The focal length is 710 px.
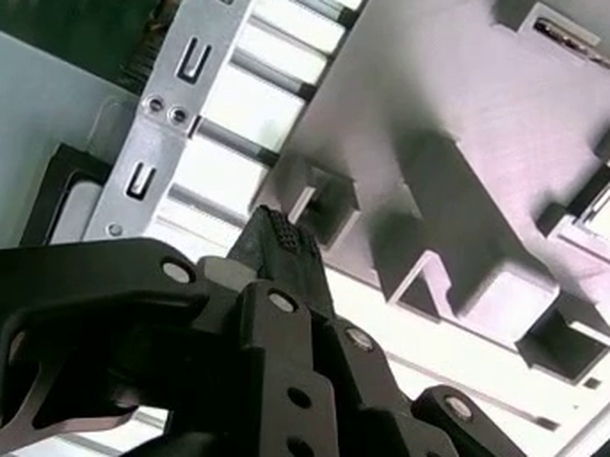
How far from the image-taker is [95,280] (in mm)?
102

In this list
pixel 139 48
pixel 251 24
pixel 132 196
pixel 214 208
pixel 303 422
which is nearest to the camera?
pixel 303 422

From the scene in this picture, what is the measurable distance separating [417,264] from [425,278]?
5.4cm

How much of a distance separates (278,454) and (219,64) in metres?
0.127

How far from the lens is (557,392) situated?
46.9 centimetres

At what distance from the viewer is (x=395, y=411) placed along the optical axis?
104mm

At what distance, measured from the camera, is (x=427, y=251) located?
14.19 inches

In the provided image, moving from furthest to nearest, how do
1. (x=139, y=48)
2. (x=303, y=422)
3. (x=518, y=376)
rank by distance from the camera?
1. (x=518, y=376)
2. (x=139, y=48)
3. (x=303, y=422)

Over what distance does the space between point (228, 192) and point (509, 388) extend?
0.743ft

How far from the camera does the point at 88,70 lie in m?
0.199

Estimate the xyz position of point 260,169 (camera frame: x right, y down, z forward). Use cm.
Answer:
(-2.5, -3.1, 38.5)

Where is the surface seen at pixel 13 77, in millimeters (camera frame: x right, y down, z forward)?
(-83, -43, 197)

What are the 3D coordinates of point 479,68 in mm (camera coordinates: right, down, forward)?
(83, -77, 363)

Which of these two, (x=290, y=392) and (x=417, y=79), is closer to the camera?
(x=290, y=392)

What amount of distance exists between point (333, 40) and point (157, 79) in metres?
0.186

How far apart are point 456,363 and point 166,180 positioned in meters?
0.305

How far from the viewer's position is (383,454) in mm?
98

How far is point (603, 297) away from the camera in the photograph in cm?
43.0

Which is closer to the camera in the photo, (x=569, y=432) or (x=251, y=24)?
(x=251, y=24)

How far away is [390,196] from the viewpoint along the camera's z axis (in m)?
0.392

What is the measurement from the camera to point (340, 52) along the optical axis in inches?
14.00

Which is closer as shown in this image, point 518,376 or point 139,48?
point 139,48

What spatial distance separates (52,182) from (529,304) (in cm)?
16.7
